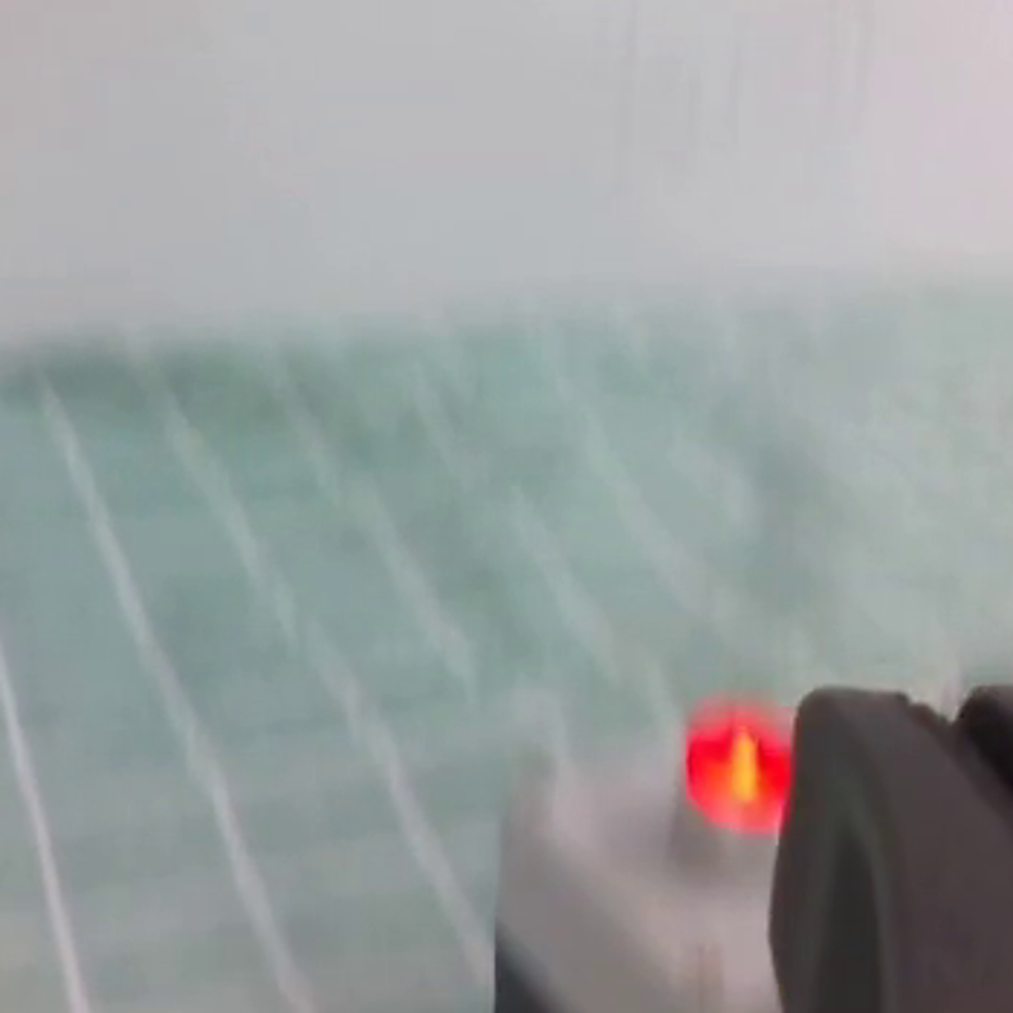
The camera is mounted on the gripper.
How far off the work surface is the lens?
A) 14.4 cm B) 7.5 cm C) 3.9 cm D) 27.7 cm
D
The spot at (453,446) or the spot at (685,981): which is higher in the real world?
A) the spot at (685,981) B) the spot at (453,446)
A
